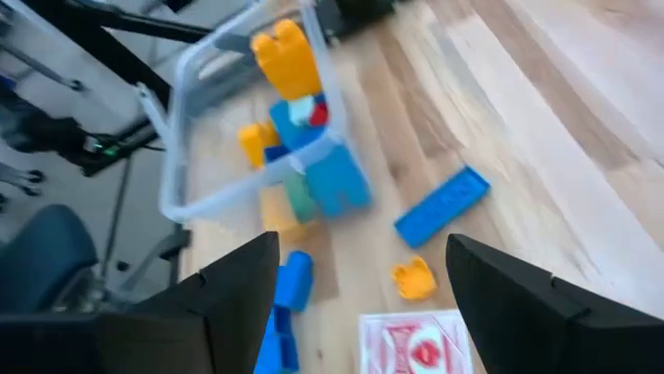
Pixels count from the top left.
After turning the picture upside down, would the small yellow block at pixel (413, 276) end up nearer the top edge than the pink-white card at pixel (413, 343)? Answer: no
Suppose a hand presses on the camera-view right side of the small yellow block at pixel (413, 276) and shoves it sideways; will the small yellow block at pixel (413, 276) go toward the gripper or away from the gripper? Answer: toward the gripper
